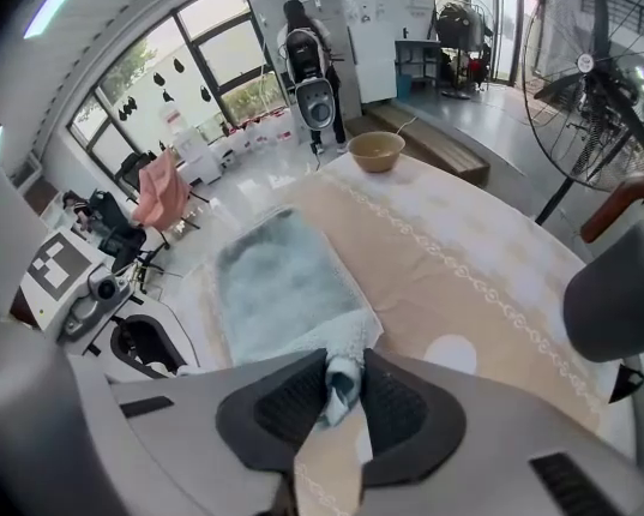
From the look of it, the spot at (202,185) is 2.646 m from the camera.
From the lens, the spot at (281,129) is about 2.107 m away.
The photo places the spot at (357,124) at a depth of 1.968 m.
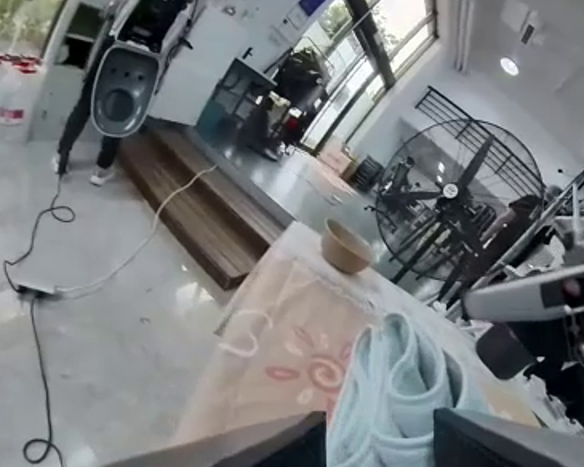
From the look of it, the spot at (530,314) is 0.108 m from the camera.
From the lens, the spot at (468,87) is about 4.919 m away.
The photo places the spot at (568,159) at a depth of 3.125 m.
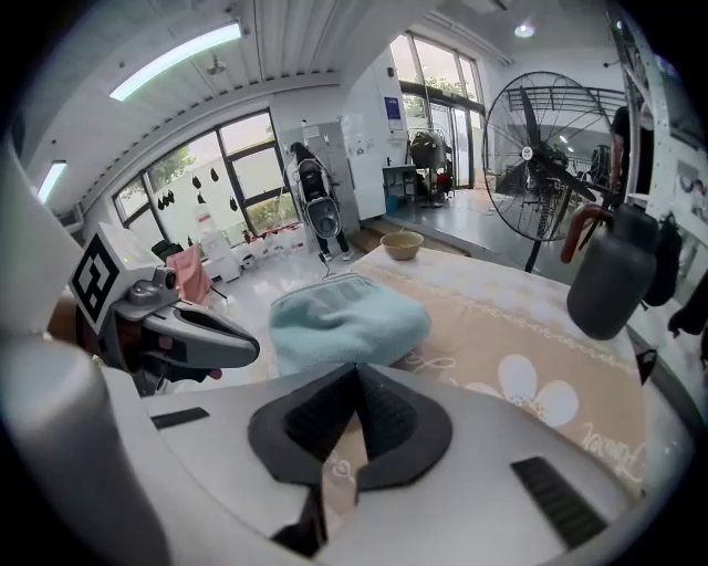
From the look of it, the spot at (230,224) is 2.554 m from the camera.
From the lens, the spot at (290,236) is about 2.487 m away.
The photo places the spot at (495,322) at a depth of 0.230 m.
